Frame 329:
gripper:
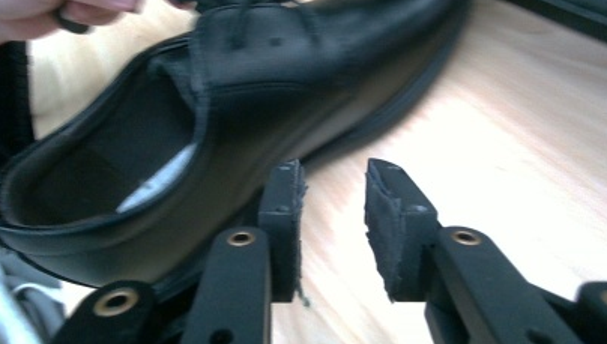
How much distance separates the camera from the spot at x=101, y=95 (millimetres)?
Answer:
It's about 157 mm away.
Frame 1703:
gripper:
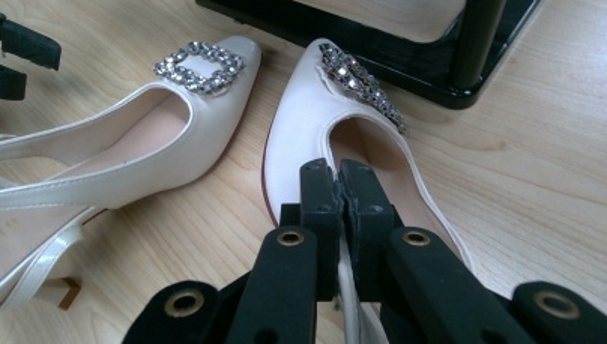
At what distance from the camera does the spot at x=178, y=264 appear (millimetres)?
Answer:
That's 200 mm.
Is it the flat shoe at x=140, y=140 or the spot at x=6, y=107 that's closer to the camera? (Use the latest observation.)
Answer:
Should be the flat shoe at x=140, y=140.
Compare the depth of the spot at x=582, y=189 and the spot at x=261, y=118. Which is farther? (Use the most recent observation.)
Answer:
The farther one is the spot at x=261, y=118.
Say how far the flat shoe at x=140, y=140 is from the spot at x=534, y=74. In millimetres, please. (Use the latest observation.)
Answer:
It's about 266 mm.
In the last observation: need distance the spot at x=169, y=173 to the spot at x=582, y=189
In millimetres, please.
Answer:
Just about 222 mm.
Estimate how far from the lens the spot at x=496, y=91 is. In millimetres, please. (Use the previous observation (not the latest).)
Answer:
It's about 193 mm away.
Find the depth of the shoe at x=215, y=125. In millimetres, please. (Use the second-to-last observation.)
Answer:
Maybe 117 mm.
